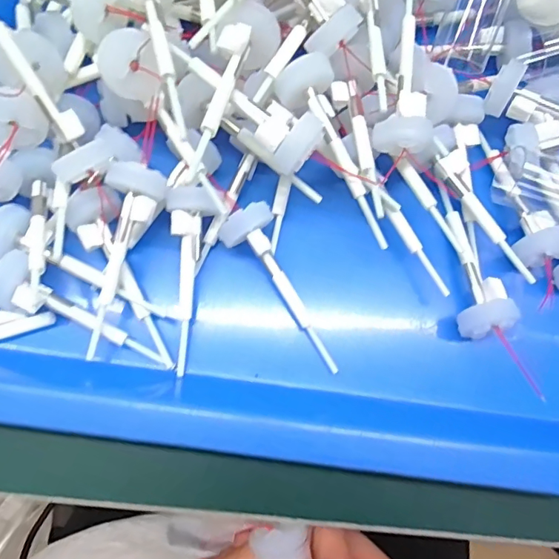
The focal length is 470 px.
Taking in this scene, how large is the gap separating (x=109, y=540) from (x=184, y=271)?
0.271m

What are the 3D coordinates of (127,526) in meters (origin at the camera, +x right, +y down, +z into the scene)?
(-0.111, 0.180, 0.344)

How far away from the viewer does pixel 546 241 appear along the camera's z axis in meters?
0.169

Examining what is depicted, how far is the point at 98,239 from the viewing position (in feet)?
0.559

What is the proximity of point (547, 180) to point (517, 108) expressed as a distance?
0.104 feet

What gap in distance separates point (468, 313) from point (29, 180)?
0.163 metres

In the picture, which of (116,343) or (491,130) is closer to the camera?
(116,343)

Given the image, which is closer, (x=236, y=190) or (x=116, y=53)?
(x=116, y=53)

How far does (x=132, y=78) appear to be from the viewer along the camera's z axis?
156mm

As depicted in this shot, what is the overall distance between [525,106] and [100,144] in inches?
6.14

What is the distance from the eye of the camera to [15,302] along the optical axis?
0.548ft

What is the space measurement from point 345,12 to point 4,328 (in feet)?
0.529

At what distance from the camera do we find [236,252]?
0.186 metres

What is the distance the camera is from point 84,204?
6.56 inches

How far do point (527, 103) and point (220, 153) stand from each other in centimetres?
11.7

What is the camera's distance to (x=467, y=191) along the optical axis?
17.6 centimetres

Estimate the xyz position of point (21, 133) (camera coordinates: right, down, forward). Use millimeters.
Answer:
(-88, -50, 161)

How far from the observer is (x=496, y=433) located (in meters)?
0.158

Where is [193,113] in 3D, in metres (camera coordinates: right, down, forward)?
(-0.031, -0.060, 0.171)

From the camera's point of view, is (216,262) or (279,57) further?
(216,262)

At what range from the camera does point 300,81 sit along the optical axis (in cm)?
16.1
